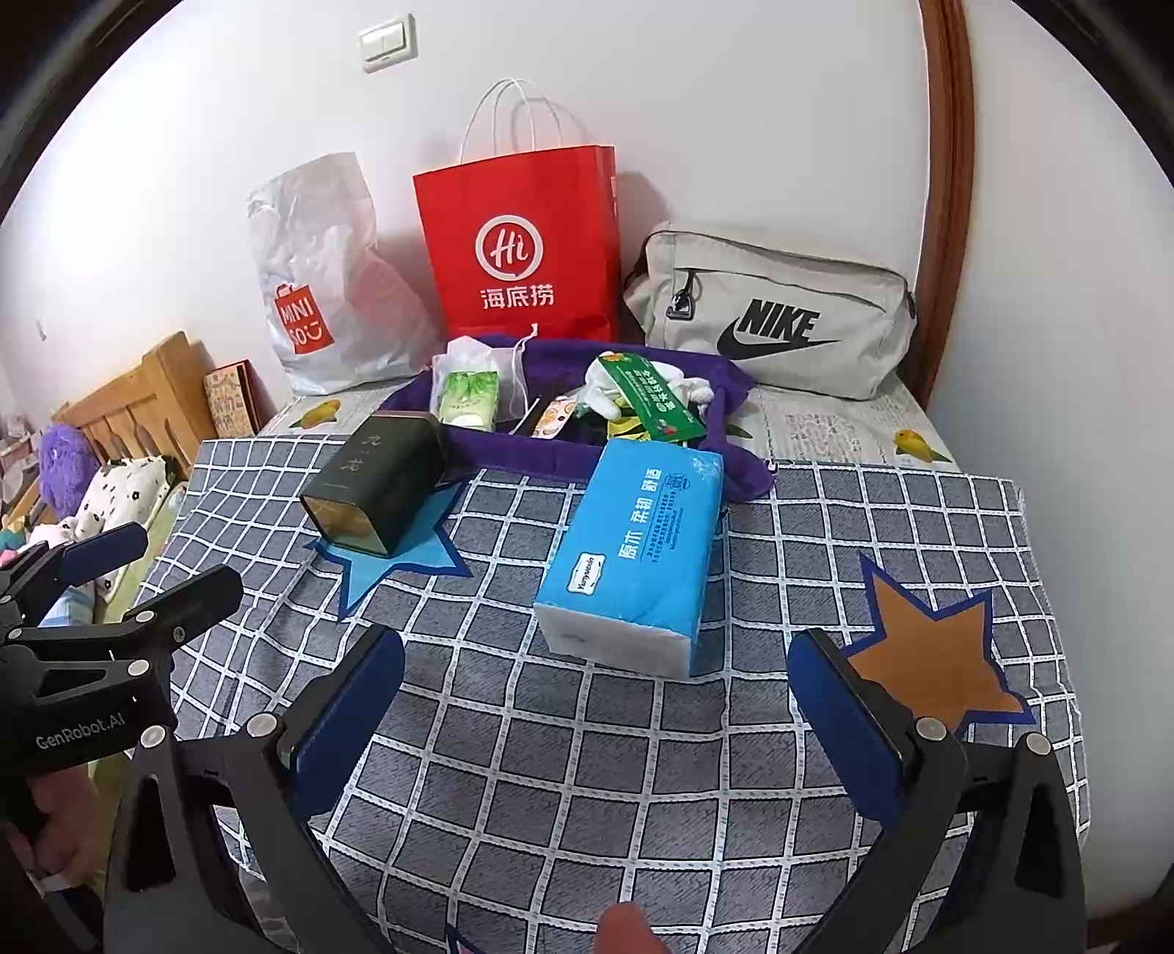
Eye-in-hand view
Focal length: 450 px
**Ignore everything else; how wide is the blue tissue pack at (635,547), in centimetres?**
8.6 centimetres

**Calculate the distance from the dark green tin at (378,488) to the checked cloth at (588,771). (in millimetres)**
247 millimetres

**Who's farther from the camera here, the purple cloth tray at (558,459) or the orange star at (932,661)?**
the purple cloth tray

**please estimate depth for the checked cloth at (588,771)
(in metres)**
0.215 metres

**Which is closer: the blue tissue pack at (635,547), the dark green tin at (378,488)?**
the blue tissue pack

